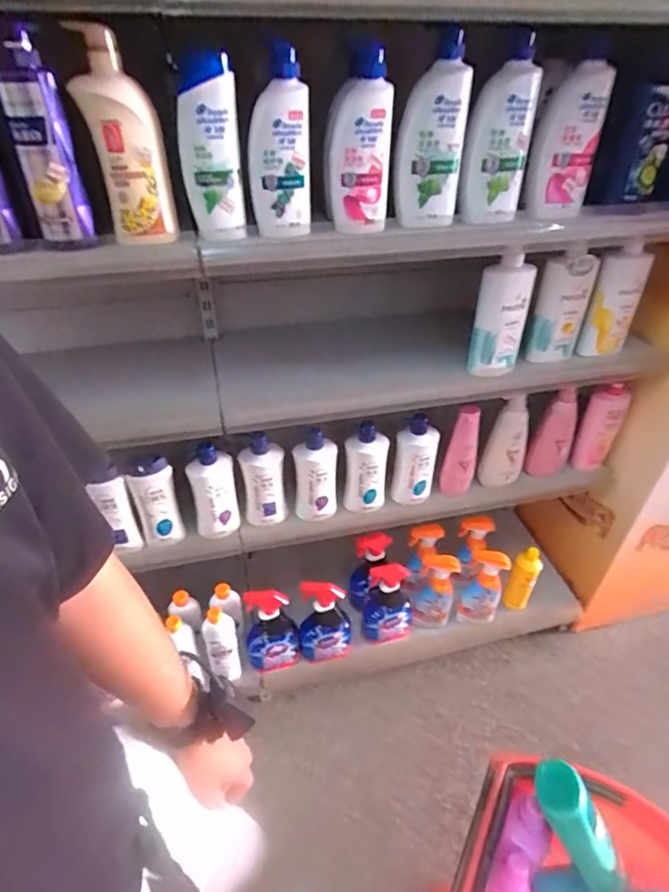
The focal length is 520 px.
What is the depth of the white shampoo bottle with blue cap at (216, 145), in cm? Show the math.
Edge pixels: (200, 49), (216, 240)
Physical span ~ 24.4 cm
Span in the image = sqrt((216 - 200)**2 + (240 - 49)**2) = 192 px
Distance = focal length * physical span / span in the image = 520 * 24.4 / 192 = 66.1 cm
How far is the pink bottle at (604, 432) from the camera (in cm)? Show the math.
Edge pixels: (617, 382), (583, 471)
Physical span ~ 23.2 cm
Span in the image = sqrt((617 - 583)**2 + (471 - 382)**2) = 95 px
Distance = focal length * physical span / span in the image = 520 * 23.2 / 95 = 127.0 cm
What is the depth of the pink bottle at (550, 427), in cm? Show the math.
Edge pixels: (570, 385), (540, 477)
Physical span ~ 23.5 cm
Span in the image = sqrt((570 - 540)**2 + (477 - 385)**2) = 97 px
Distance = focal length * physical span / span in the image = 520 * 23.5 / 97 = 126.0 cm
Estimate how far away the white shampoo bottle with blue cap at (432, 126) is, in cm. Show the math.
Edge pixels: (447, 26), (419, 228)
Physical span ~ 28.6 cm
Span in the image = sqrt((447 - 419)**2 + (228 - 26)**2) = 204 px
Distance = focal length * physical span / span in the image = 520 * 28.6 / 204 = 72.9 cm
